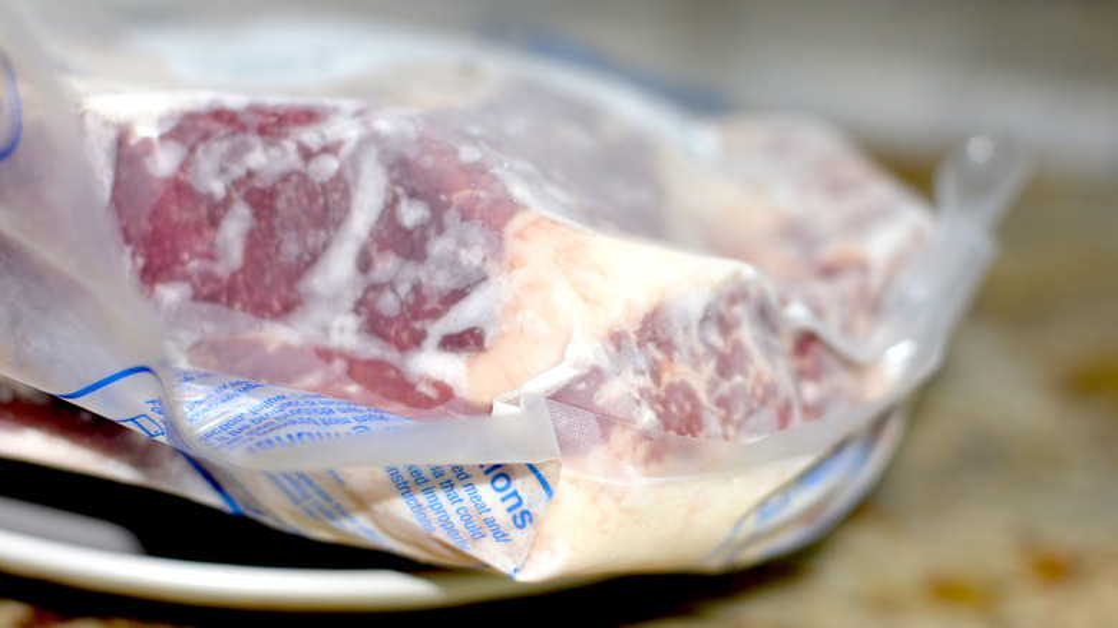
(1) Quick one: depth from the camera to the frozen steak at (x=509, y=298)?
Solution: 229 mm.
